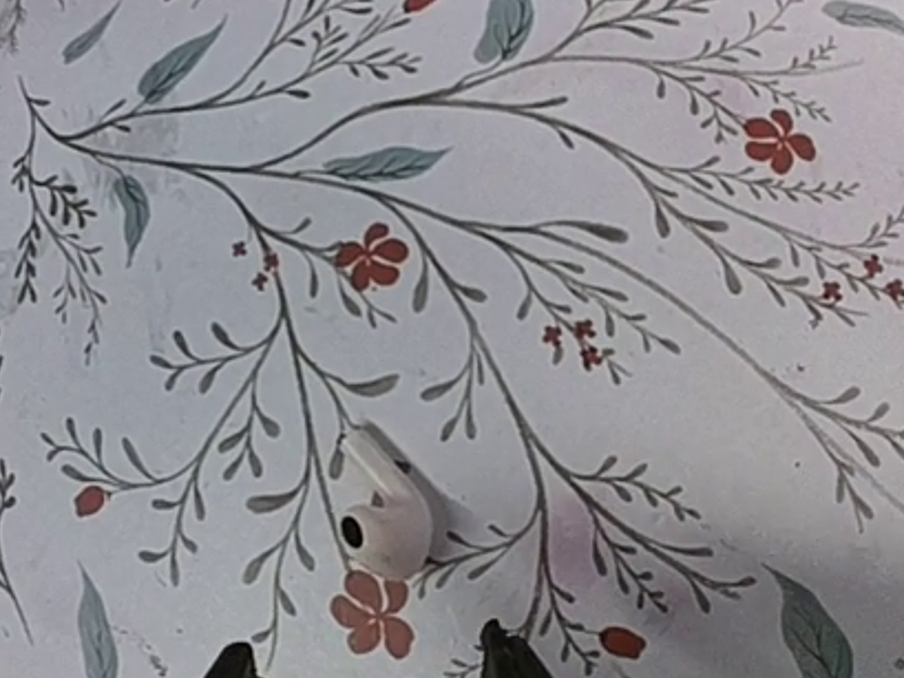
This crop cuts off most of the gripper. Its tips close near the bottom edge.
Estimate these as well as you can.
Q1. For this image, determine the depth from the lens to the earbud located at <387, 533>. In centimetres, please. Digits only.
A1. 12.7

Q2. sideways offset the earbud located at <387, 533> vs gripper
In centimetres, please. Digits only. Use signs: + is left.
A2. -0.3

